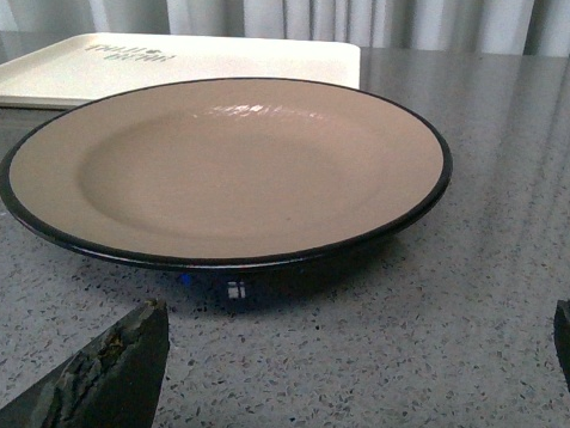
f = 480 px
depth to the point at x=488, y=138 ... 39 cm
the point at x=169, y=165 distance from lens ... 29 cm
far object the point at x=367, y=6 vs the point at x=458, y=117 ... The point at x=367, y=6
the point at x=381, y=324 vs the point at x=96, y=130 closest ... The point at x=381, y=324
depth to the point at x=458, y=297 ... 22 cm
